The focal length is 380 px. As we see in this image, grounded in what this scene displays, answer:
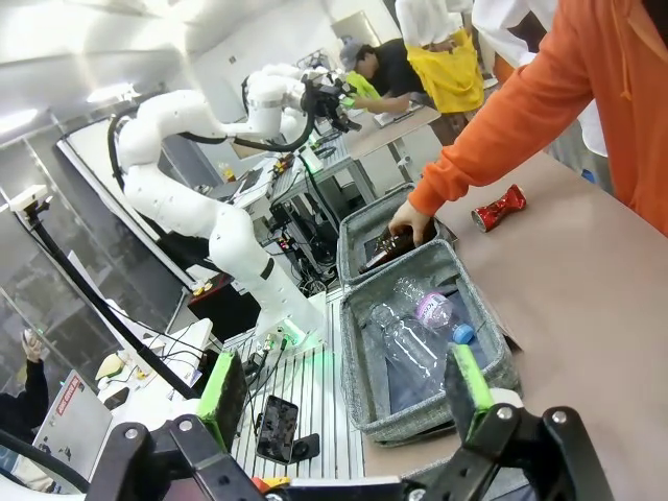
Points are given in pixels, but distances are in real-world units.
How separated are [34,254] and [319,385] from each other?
3500 mm

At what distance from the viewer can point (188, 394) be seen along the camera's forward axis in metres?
0.654

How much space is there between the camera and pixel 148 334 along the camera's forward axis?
1181 mm

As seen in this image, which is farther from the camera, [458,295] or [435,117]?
[435,117]

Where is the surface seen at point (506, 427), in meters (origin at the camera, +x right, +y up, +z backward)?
(0.047, -0.046, -0.090)

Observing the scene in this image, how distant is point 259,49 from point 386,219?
16.086 feet

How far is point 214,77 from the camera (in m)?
4.847

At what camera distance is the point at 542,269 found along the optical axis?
58.7cm

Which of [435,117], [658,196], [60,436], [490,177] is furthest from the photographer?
[435,117]

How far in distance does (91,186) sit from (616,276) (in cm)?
431.6

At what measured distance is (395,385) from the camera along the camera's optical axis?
56.7 cm

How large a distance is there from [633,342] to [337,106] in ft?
2.942

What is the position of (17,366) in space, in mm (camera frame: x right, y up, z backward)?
(-2742, -921, -2356)

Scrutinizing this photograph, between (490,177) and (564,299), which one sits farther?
(490,177)

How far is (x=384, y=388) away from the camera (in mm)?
569

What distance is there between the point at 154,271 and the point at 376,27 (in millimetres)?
4402

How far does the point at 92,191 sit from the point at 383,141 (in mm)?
3265

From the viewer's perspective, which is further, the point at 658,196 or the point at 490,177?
the point at 490,177

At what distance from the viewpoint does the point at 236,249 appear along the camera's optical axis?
84.4 centimetres

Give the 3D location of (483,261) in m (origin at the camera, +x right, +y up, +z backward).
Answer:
(0.285, -0.002, -0.689)

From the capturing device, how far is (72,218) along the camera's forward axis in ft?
10.676

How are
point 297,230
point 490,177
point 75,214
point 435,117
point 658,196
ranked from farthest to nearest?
point 75,214 > point 297,230 > point 435,117 > point 490,177 > point 658,196

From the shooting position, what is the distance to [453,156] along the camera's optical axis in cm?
69.2
